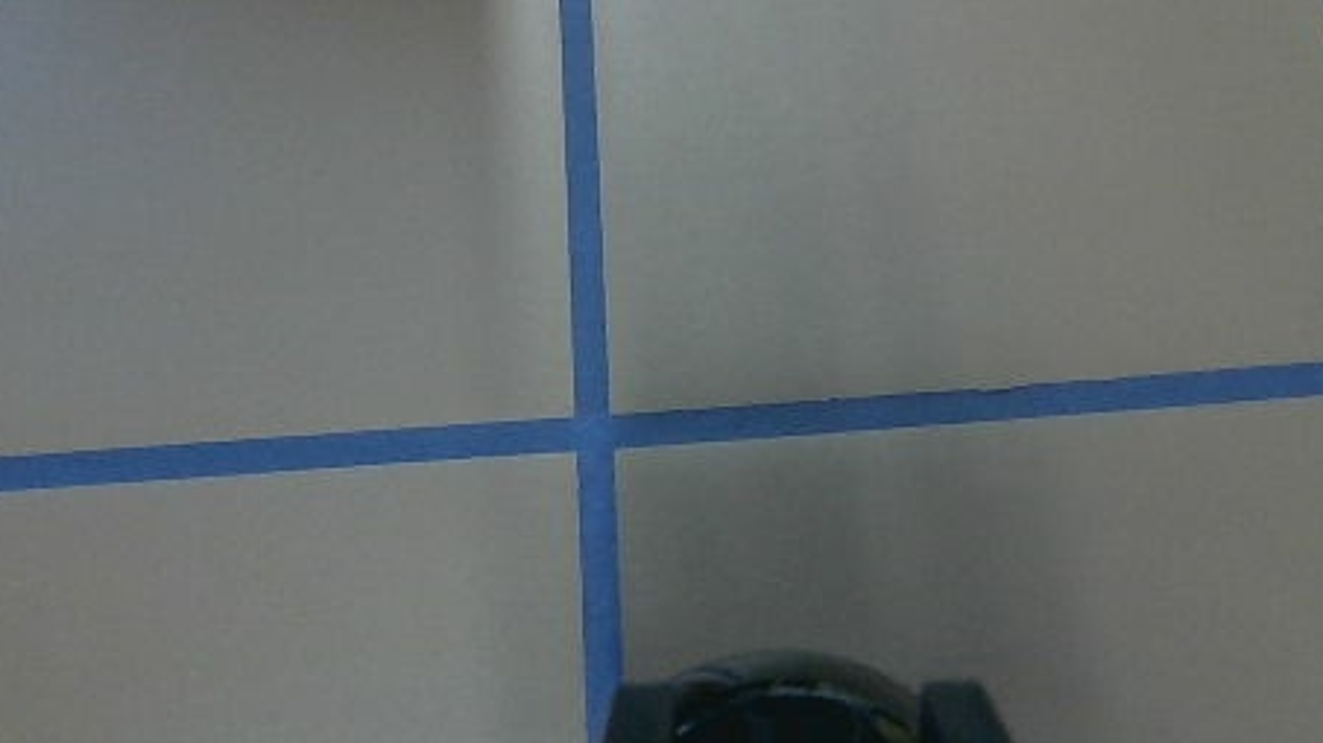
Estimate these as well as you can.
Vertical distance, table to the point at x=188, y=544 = 0 millimeters
